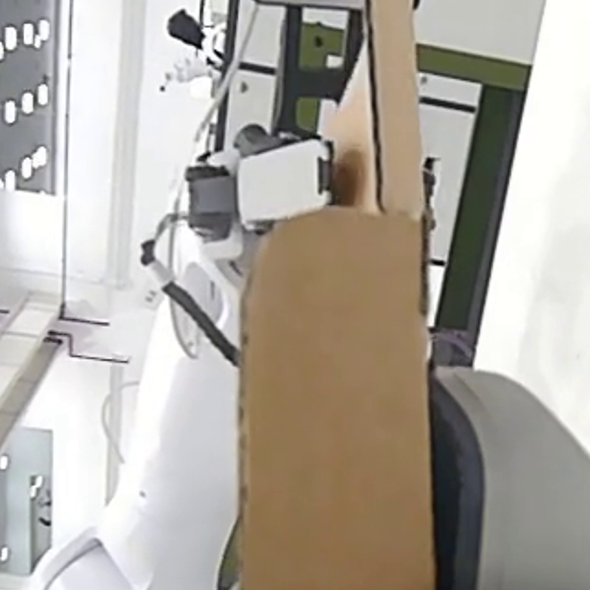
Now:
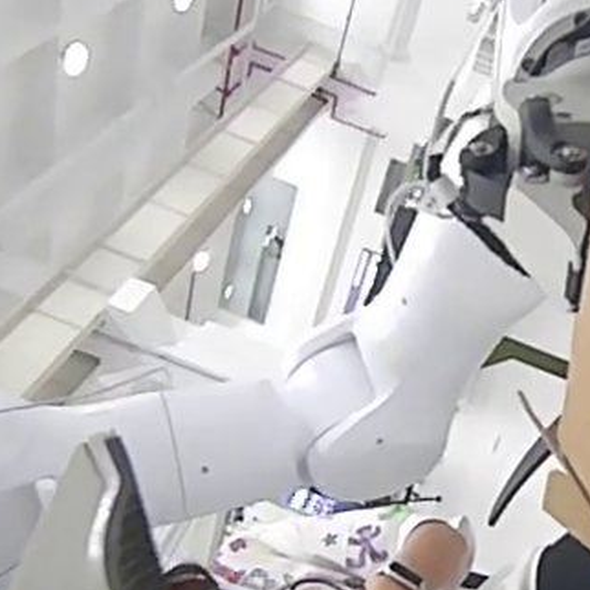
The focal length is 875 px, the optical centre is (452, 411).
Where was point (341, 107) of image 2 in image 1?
[78, 344]
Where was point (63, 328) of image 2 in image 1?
out of view
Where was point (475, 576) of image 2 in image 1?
out of view
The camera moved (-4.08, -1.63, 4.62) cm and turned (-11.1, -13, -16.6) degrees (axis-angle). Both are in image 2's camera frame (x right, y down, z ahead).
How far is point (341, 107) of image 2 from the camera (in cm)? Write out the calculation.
Match in image 1: (78, 344)
Lens distortion: small
Corrected for the turn = (78, 344) rotated by (11.1, 13, 16.6) degrees = (340, 105)
Shift in y = 105 - 107 = -2 px, too small to triangulate
Depth by eye ≈ 626.4 cm
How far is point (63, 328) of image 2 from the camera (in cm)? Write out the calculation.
Match in image 1: out of view, so can't triangulate
Depth by eye ≈ 548.4 cm
